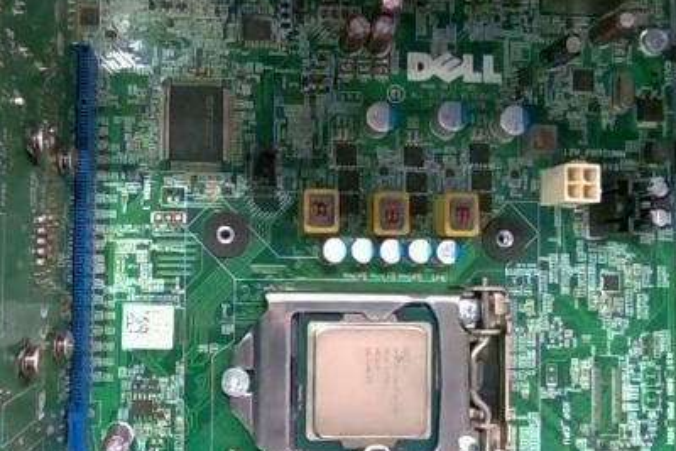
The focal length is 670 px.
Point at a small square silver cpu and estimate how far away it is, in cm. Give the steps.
Pixel: (370, 369)
Opposite edges: (308, 383), (433, 383)
Size in pixels = 433 - 308 = 125 px
Actual size ≈ 3.2 cm
Distance = focal length * actual size / size in pixels = 670 * 3.2 / 125 = 17.2 cm
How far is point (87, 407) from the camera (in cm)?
16.6
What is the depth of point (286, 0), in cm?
18.0
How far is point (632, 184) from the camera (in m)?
0.175
